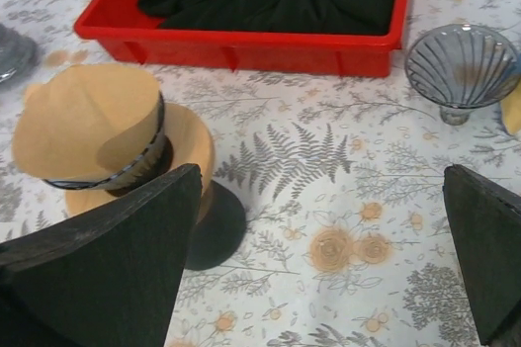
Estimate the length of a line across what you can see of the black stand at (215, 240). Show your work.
True size ≈ 7.7 cm
Opposite edges: (205, 269), (233, 194)
Size in pixels = √((233 − 205)² + (269 − 194)²) = 80 px
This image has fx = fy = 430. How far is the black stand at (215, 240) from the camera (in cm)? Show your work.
Distance from the camera = focal length × true size / size in pixels = 430 × 7.7 / 80 = 41.4 cm
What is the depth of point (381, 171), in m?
0.456
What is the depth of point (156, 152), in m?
0.295
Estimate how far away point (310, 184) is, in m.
0.461
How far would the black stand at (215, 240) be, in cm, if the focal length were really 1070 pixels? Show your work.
Distance from the camera = focal length × true size / size in pixels = 1070 × 7.7 / 80 = 103.0 cm
